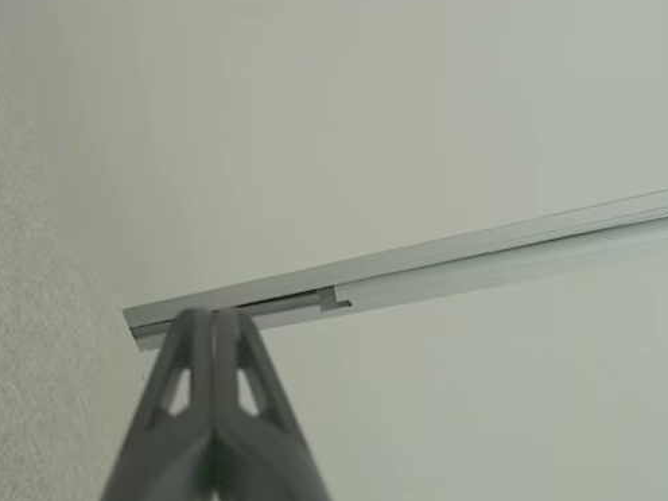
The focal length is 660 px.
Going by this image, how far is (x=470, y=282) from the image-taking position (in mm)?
762

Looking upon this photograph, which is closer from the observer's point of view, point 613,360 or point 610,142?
point 610,142

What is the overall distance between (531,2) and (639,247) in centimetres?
28.7

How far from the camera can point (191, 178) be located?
27.04 inches

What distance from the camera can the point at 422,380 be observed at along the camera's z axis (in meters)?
0.807

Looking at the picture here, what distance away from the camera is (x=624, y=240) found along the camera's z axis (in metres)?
0.754

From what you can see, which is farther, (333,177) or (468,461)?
(468,461)

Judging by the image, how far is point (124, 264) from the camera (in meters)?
0.720

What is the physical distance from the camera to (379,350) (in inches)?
31.05

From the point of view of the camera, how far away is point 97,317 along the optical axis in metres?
0.372

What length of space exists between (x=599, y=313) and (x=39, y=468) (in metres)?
0.666

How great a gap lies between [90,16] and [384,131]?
30.9cm

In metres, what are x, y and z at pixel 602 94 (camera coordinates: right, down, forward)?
(0.255, -0.149, 0.683)

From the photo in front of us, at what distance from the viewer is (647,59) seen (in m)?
0.673

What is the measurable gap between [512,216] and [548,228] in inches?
1.79

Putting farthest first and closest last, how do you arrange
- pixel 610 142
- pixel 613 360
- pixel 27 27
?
pixel 613 360, pixel 610 142, pixel 27 27

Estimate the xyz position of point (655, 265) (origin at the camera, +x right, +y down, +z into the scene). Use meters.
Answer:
(0.341, 0.017, 0.761)

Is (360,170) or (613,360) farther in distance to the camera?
(613,360)

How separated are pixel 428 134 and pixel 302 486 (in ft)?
2.095

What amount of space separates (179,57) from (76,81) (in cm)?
10.9

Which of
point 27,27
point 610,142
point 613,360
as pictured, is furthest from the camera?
point 613,360

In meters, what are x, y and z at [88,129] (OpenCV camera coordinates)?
(-0.253, -0.127, 0.658)

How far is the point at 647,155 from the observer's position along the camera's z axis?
710 mm
